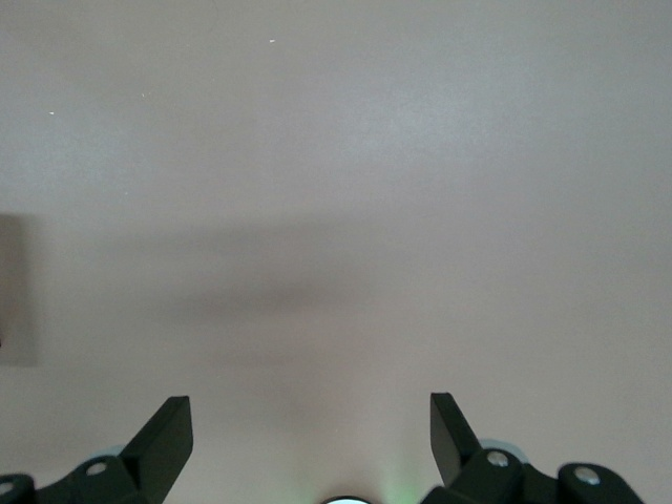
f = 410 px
<question>Does pixel (226, 424) lie farther from the camera than pixel (498, 163)? Answer in JSON.</question>
<answer>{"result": true}</answer>
<question>Tell me the distance from the viewpoint to pixel (623, 143). (in centimeters) Round it. Answer in JSON.</question>
<answer>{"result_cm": 56}</answer>
<question>Pixel (162, 427) is how far from the camera? (in centimeters) Round it. Answer in JSON.</question>
<answer>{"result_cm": 13}</answer>
<question>Which one is more distant from the lens: pixel (203, 435) or pixel (396, 183)? Answer in JSON.</question>
<answer>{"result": "pixel (203, 435)"}</answer>
<question>Estimate the camera's range to pixel (338, 198). (in centimeters) Round it. Answer in JSON.</question>
<answer>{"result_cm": 59}</answer>
